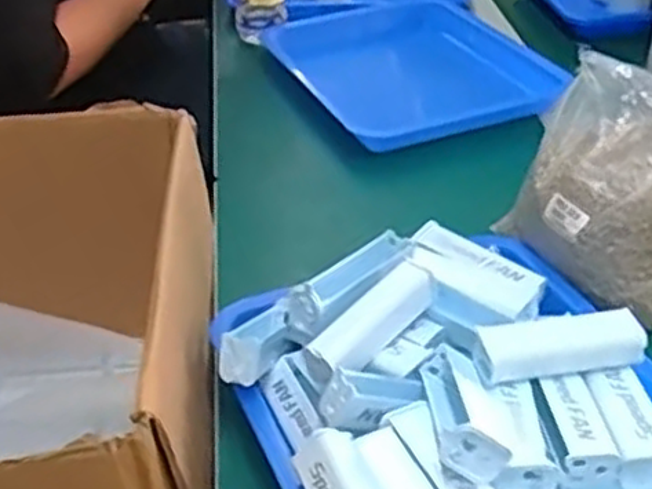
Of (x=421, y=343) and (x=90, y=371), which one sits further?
(x=90, y=371)

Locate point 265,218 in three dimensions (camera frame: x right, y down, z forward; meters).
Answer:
(-0.064, -0.027, 0.939)

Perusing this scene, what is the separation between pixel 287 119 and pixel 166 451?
0.581 meters

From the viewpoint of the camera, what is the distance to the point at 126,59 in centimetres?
152.0

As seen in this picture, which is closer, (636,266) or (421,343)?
(421,343)

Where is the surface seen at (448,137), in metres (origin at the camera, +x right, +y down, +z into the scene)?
(0.128, -0.112, 0.934)

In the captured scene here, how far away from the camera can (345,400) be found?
0.527 meters

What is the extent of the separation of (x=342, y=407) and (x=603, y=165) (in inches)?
10.79

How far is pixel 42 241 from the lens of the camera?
0.835 m

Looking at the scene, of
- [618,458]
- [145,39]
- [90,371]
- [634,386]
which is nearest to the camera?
[618,458]

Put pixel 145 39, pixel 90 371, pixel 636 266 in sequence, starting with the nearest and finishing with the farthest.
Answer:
pixel 636 266 < pixel 90 371 < pixel 145 39

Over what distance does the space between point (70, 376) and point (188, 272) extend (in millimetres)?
314

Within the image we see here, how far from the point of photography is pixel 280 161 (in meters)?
0.966

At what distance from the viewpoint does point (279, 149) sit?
975 mm

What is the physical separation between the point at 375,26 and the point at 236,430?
74.1 centimetres

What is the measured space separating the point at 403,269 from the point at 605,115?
0.211 m

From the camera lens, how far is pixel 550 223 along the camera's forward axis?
0.662 m

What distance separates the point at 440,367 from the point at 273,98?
0.563 metres

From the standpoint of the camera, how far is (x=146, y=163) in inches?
31.16

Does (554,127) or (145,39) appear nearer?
(554,127)

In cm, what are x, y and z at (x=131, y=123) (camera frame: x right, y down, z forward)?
(-16.7, -10.4, 76.9)

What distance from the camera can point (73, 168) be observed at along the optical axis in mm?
789

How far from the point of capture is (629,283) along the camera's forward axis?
2.136ft
